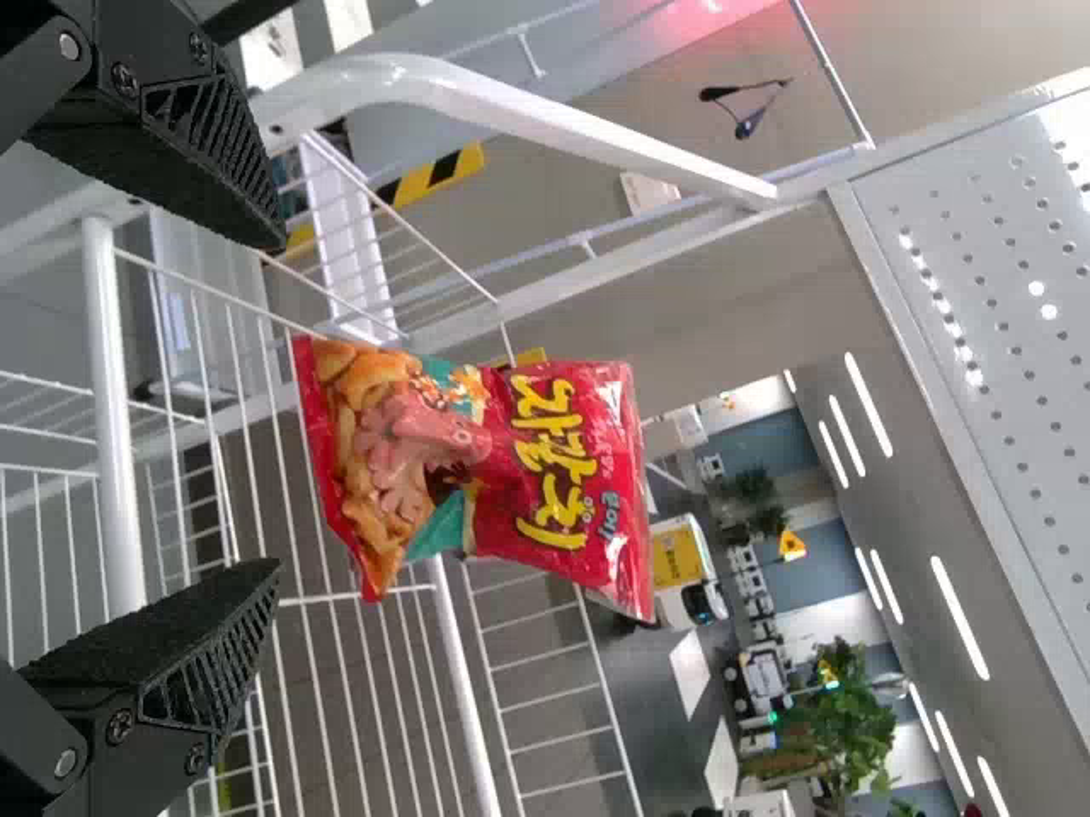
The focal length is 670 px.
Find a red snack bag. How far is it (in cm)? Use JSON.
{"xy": [557, 506], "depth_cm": 37.5}
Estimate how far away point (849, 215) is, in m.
0.439
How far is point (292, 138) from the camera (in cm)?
28.3
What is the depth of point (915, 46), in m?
1.454
